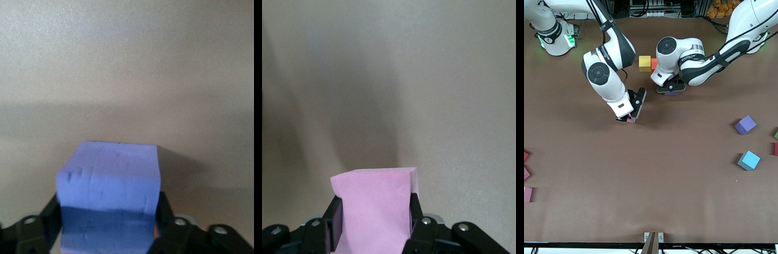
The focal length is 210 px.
> What's the distance between the gripper's fingertips and the purple block at (108,182) in centimetres? Number only.
5.4
